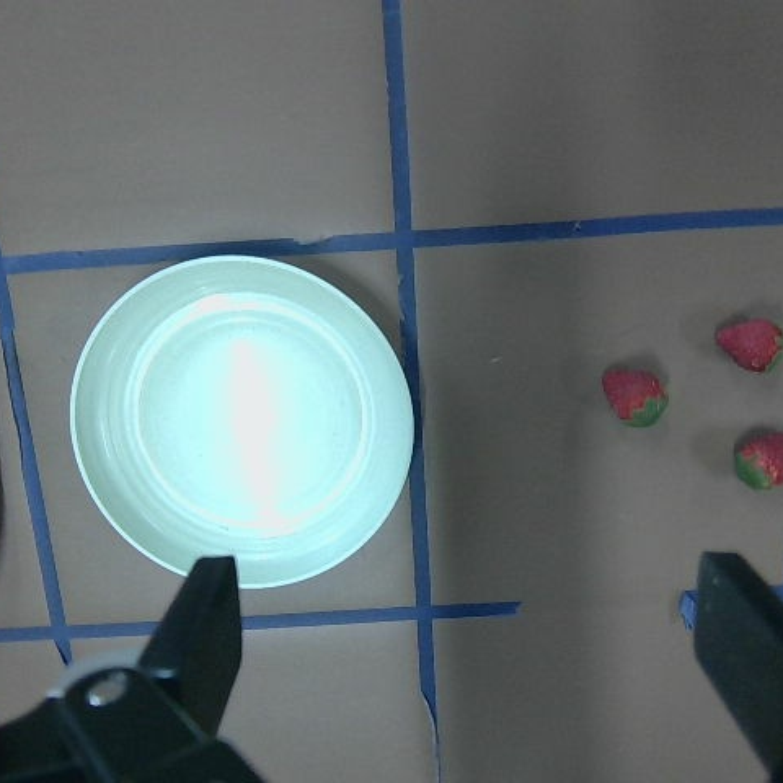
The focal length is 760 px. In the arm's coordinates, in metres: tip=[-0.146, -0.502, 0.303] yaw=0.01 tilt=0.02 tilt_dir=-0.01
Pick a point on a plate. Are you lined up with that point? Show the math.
Plate: at (243, 408)
Spot straight below the gripper: (431, 349)
Error right in the image ~ -0.113 m
Error up in the image ~ -0.033 m
Image right, in the arm's axes = (cos(yaw), sin(yaw)) = (cos(0.01), sin(0.01)) = (1.000, 0.010)
Image up, in the arm's axes = (-sin(yaw), cos(yaw)) = (-0.010, 1.000)
Move = error right * image right + error up * image up = -0.113 * (1.000, 0.010) + (-0.033) * (-0.010, 1.000) = (-0.113, -0.034) m
Target = tip + move = (-0.146, -0.502) + (-0.113, -0.034) = (-0.259, -0.536) m
Distance to move = sqrt((-0.113)**2 + (-0.034)**2) = 0.118 m
Lined up (within 0.02 m)? 0.118 >= 0.02, so no
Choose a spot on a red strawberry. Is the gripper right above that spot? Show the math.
Red strawberry: at (754, 341)
Spot straight below the gripper: (431, 349)
Error right in the image ~ 0.181 m
Error up in the image ~ 0.005 m
Image right, in the arm's axes = (cos(yaw), sin(yaw)) = (cos(0.01), sin(0.01)) = (1.000, 0.010)
Image up, in the arm's axes = (-sin(yaw), cos(yaw)) = (-0.010, 1.000)
Move = error right * image right + error up * image up = 0.181 * (1.000, 0.010) + 0.005 * (-0.010, 1.000) = (0.181, 0.007) m
Target = tip + move = (-0.146, -0.502) + (0.181, 0.007) = (0.035, -0.495) m
Distance to move = sqrt(0.181**2 + 0.007**2) = 0.181 m
Lined up (within 0.02 m)? 0.181 >= 0.02, so no
